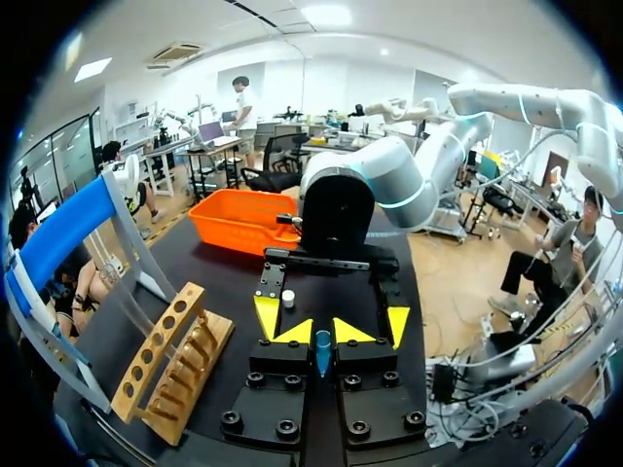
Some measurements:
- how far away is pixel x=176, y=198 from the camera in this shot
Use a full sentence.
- The z-distance from the camera to pixel x=176, y=198 is 239.1 centimetres.
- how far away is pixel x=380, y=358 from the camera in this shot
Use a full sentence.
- The z-distance from the camera to pixel x=380, y=358 is 7.1 centimetres.
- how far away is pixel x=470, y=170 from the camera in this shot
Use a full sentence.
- The z-distance from the camera to pixel x=470, y=170 is 183.8 centimetres.
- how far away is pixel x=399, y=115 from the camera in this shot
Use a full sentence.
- The z-distance from the camera to pixel x=399, y=115 is 129.2 centimetres.
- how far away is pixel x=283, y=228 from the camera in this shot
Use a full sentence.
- The z-distance from the camera to pixel x=283, y=228 is 52.8 centimetres.
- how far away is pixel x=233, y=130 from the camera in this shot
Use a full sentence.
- The z-distance from the camera to pixel x=233, y=130 is 233.8 centimetres.
